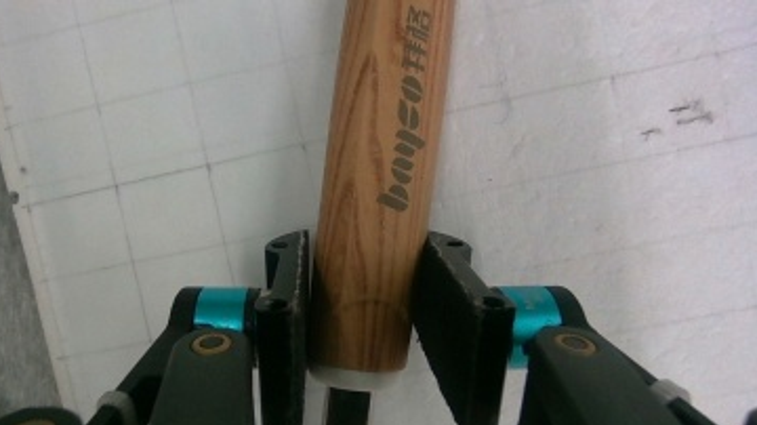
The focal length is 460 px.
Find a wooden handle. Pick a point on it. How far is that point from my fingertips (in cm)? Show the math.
Where the fingertips would meet: pixel (351, 278), depth ~ 11.2 cm
Wooden handle: pixel (398, 30), depth ~ 8.2 cm
Ahead = object depth - fingertip depth = 8.2 - 11.2 = -3.0 cm
Right of the fingertips ~ 0.6 cm
Down from the fingertips ~ -4.6 cm
Straight-line distance = sqrt(ahead**2 + right**2 + down**2) = sqrt((-3.0)**2 + 0.6**2 + (-4.6)**2) = 5.5 cm
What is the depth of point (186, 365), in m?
0.063
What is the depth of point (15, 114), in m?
0.112
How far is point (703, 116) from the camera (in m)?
0.103
